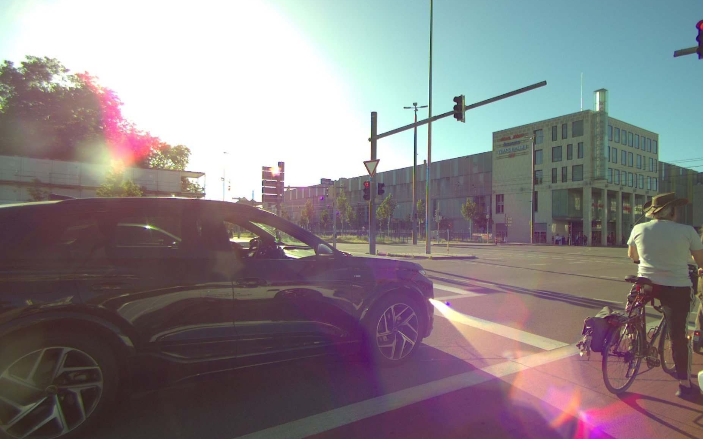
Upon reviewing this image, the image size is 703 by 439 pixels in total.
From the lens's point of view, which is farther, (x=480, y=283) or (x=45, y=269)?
(x=480, y=283)

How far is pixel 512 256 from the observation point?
18.7m

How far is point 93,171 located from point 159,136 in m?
27.0

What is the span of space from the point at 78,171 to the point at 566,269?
46.9 meters

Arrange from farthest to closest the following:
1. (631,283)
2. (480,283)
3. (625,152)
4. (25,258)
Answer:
(625,152), (480,283), (631,283), (25,258)

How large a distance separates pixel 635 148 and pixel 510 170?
23338mm

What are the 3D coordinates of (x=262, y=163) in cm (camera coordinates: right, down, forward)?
(-777, -466, 3278)

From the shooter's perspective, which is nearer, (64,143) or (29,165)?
(29,165)

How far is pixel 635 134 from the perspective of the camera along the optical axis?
69.5 m

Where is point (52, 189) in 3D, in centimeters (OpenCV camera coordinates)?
(-3147, -304, 3962)

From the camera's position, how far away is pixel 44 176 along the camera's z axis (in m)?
39.3

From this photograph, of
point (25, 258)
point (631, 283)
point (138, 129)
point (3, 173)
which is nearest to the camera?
point (25, 258)

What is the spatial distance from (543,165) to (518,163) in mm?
4808

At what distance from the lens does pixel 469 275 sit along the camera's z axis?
35.5ft

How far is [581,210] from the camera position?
60.2 meters

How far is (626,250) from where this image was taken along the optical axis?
3.76 m

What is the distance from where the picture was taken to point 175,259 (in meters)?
2.79

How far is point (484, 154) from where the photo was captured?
247 ft

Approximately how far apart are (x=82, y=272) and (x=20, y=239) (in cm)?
50

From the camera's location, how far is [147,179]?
145 feet

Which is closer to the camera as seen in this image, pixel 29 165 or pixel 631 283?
pixel 631 283

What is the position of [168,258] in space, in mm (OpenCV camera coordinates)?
(-1382, 285, 2833)

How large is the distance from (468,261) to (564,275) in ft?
14.1
